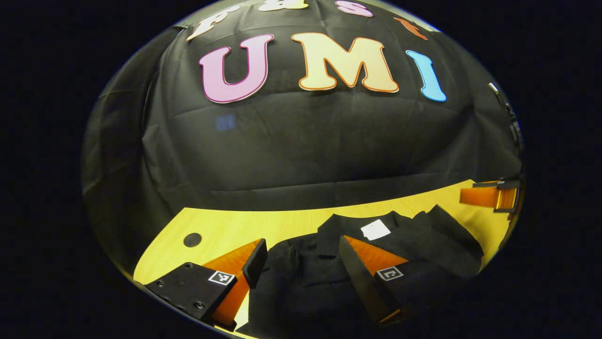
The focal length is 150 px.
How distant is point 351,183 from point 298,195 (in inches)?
7.45

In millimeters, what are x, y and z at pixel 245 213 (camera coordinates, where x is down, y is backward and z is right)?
(116, -328, -133)

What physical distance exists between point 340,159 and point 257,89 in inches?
14.34

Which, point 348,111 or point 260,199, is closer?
point 348,111

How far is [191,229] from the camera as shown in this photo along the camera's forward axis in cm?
25.5

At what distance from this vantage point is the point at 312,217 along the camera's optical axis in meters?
0.31

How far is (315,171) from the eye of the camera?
47.4cm

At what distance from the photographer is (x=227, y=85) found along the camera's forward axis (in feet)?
1.21

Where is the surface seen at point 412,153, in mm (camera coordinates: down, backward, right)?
(-80, -464, 443)

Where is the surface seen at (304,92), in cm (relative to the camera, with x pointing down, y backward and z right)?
(-26.3, -38.6, 1.2)

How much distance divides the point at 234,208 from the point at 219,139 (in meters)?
0.30

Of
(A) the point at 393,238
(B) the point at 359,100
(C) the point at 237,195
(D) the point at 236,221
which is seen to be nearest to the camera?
(A) the point at 393,238

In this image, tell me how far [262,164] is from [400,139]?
0.50 m

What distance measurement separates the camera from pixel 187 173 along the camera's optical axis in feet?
1.58

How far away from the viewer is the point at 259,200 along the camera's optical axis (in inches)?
20.04

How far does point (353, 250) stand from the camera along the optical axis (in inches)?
4.05

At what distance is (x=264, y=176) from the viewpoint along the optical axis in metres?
0.48

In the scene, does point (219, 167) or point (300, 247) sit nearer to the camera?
point (300, 247)

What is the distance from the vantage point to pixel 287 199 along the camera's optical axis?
0.51 m

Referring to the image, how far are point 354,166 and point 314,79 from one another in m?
0.34

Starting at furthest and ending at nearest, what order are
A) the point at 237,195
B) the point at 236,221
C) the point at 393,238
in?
1. the point at 237,195
2. the point at 236,221
3. the point at 393,238

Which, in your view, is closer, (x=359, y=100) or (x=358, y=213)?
(x=358, y=213)

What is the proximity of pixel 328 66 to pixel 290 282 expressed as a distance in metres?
0.58
